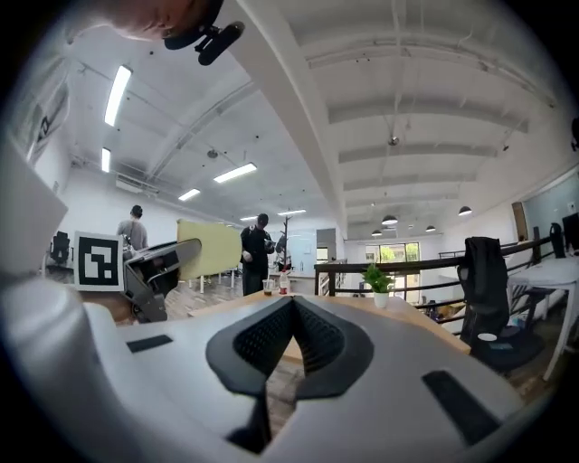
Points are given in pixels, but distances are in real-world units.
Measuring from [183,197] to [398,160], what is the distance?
688.8 cm

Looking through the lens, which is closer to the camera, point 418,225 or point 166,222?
point 166,222

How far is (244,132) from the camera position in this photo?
2590 mm

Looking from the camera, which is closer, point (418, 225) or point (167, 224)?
point (167, 224)

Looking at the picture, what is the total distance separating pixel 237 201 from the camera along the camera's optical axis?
6334 mm

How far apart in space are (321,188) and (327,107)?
1.678 meters

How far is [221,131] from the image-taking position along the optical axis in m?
2.455

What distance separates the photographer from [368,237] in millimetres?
7106

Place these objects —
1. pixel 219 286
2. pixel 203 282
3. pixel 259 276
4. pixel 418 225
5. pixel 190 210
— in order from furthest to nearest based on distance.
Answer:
pixel 418 225, pixel 190 210, pixel 219 286, pixel 203 282, pixel 259 276

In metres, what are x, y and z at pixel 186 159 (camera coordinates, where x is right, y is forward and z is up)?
(-3.054, 3.142, 2.033)

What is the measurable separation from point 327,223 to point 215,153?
537.5 centimetres

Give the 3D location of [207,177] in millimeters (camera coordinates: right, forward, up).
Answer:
(-2964, 4199, 1823)

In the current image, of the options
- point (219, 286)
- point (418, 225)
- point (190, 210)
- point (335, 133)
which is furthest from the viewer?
point (418, 225)

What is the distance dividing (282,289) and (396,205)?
728.2 cm

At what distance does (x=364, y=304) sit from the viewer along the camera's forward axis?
82.0 cm

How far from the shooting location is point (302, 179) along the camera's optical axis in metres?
4.659

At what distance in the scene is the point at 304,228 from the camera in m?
6.608

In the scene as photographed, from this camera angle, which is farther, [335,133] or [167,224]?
[167,224]

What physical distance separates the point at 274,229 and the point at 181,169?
4.743 metres

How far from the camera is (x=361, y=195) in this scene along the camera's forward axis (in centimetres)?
545.0

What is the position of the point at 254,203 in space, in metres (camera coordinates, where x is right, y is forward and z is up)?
(-1.879, 6.685, 1.336)

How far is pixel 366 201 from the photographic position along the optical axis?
5.814m

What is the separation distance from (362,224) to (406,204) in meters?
2.601
